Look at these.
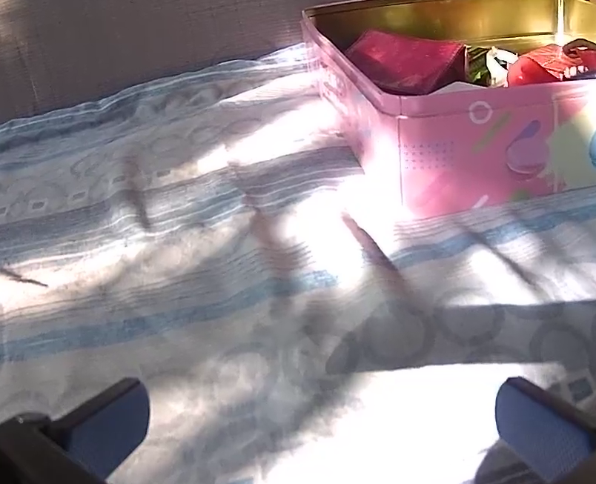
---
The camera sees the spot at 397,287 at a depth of 25.2 centimeters.
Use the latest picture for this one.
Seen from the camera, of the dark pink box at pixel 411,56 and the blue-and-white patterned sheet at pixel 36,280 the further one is the dark pink box.
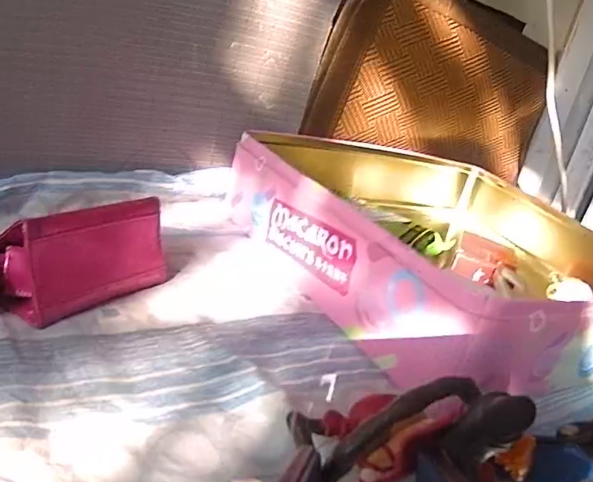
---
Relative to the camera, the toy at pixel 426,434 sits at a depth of 14.9 centimeters.
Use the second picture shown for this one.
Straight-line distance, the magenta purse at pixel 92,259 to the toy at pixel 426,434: 20.7 centimeters.
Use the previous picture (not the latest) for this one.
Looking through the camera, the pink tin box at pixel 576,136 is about 28.4 centimeters away.
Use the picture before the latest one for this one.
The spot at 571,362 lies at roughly 20.2 centimeters from the camera.
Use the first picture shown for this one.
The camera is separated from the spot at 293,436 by 19.3 centimeters.
